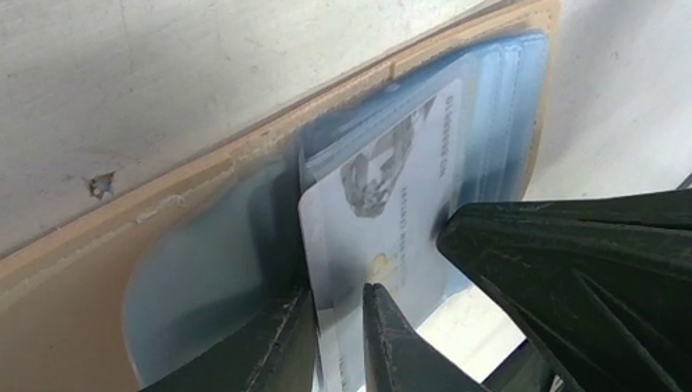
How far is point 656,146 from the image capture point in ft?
1.070

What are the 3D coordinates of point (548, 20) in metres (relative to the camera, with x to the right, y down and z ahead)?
(0.058, -0.050, 0.174)

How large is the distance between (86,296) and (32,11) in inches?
2.02

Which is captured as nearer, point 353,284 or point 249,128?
point 249,128

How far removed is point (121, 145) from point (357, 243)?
2.65 inches

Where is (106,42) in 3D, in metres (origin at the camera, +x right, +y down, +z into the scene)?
(-0.035, -0.022, 0.089)

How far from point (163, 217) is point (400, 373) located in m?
0.054

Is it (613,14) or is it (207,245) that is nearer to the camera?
(207,245)

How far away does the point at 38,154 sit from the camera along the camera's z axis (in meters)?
0.090

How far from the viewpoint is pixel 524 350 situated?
342 millimetres

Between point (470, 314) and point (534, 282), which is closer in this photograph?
point (534, 282)

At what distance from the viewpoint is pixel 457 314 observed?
242mm

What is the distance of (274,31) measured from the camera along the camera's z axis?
0.359ft

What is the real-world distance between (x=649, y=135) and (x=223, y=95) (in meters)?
0.268

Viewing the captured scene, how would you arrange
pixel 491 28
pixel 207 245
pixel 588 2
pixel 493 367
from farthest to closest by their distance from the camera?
pixel 493 367 > pixel 588 2 > pixel 491 28 > pixel 207 245

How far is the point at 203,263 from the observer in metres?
0.125

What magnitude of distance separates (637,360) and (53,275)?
134mm

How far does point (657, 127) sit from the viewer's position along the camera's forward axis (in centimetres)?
31.1

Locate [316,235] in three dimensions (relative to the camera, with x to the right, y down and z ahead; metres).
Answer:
(-0.007, 0.009, 0.135)

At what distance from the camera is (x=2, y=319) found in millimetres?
98

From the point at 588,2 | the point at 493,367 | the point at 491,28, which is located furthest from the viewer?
the point at 493,367

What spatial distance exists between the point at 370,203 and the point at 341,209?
0.011m

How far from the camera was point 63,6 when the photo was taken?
8.3cm
